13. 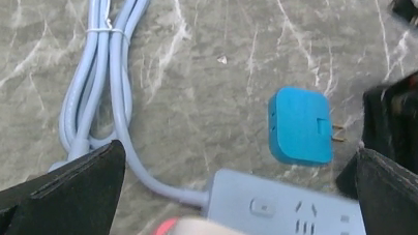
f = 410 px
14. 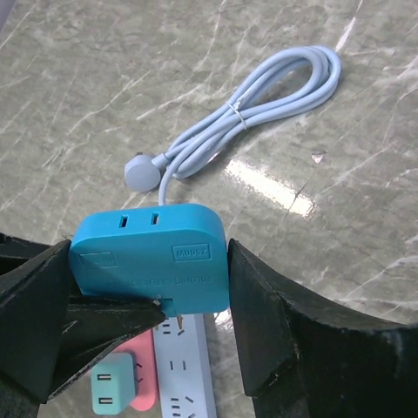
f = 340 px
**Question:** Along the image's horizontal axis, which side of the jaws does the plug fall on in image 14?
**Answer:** Left.

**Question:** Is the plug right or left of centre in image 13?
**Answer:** Right.

